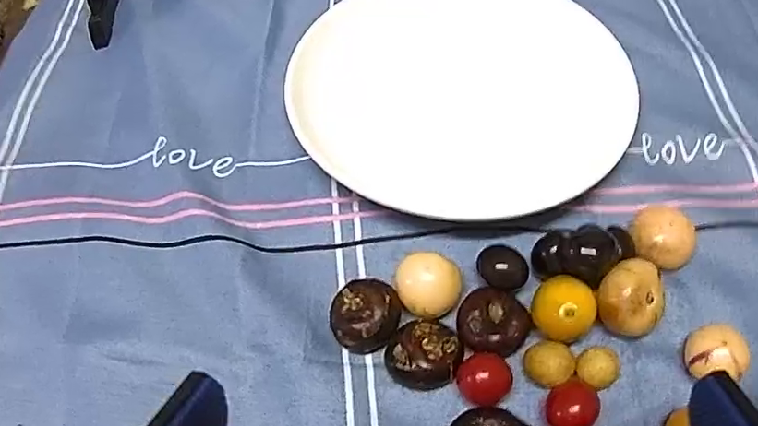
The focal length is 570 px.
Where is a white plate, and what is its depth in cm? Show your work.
Location: (458, 95)
Edges: (284, 95), (638, 95)
Size in pixels = 638 - 284 = 354 px
Physical size ≈ 25.8 cm
Depth = focal length × physical size / size in pixels = 570 × 25.8 / 354 = 41.5 cm
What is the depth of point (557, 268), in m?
0.335
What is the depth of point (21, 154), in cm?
37.7
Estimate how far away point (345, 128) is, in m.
0.402
